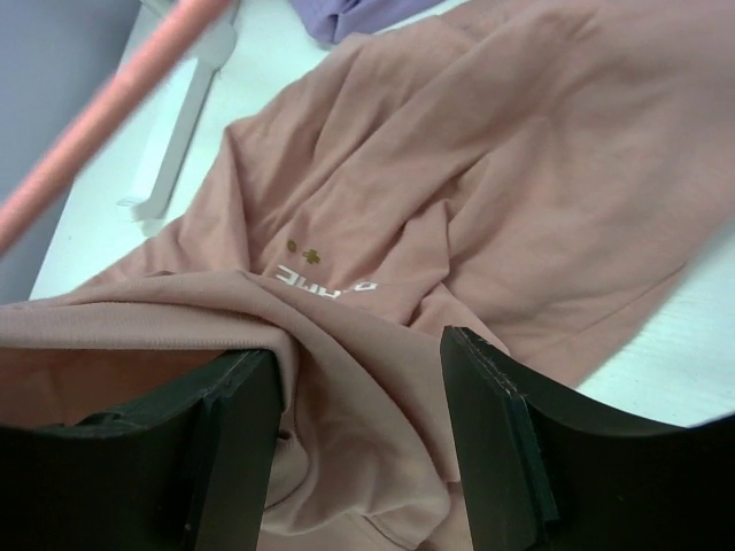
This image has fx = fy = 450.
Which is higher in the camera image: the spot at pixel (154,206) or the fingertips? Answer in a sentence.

The spot at pixel (154,206) is higher in the camera image.

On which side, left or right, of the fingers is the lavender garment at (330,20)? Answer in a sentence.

That's left.

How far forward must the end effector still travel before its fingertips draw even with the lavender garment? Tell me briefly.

0.285 m forward.

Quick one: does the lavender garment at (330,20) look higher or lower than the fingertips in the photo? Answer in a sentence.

The lavender garment at (330,20) is higher in the photo.

